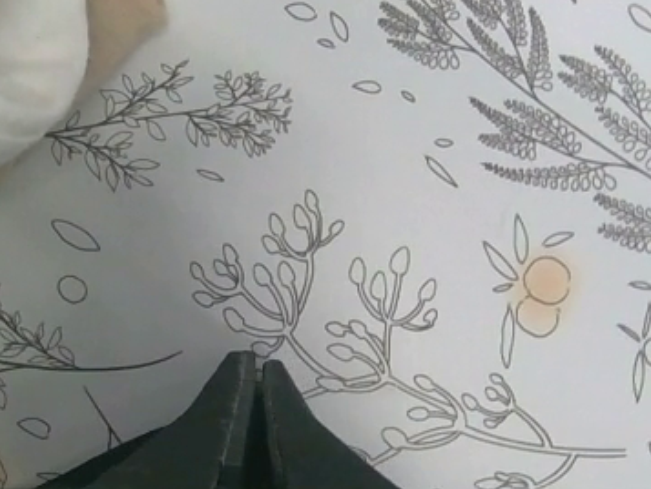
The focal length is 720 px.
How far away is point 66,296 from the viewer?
14.7 centimetres

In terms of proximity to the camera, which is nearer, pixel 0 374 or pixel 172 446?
pixel 172 446

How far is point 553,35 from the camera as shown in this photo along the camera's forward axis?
0.161m

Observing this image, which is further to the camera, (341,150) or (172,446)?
(341,150)

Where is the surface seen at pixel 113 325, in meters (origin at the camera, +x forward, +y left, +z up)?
(0.148, 0.045, -0.017)

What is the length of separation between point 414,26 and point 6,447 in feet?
0.410

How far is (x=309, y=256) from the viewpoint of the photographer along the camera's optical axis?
15.3 cm

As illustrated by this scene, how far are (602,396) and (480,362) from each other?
2.8 centimetres

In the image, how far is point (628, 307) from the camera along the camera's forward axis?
16.0 cm

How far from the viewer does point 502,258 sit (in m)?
0.158

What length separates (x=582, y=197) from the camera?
0.526ft

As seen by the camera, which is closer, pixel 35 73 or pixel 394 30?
pixel 35 73

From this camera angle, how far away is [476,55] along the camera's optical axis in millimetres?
159

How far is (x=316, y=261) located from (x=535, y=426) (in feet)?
0.195

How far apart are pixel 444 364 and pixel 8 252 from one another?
0.096 m

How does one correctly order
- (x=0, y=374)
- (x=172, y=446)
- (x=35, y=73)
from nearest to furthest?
1. (x=172, y=446)
2. (x=35, y=73)
3. (x=0, y=374)

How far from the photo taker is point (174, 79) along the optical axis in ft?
0.497

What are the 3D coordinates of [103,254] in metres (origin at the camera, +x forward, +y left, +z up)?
(0.148, 0.047, -0.002)

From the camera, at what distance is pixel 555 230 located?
0.159 meters

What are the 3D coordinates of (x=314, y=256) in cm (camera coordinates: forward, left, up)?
(15.3, 0.3, -0.3)

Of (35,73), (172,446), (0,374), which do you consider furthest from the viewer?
(0,374)

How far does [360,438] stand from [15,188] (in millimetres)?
90
